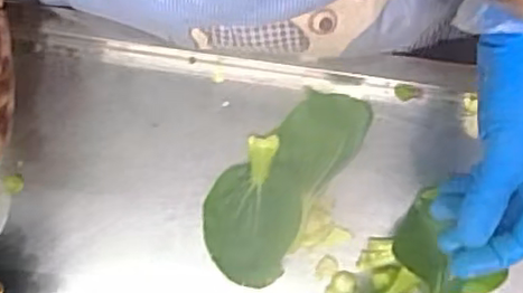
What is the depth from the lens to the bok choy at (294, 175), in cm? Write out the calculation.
Edges: (341, 94), (226, 278)
Physical size parallel to the image plane ≈ 14.4 cm
Apparent size = sqrt((341 - 226)^2 + (278 - 94)^2) = 217 px
Focal length ≈ 710 px
Depth = focal length * physical size / apparent size = 710 * 14.4 / 217 = 47.1 cm
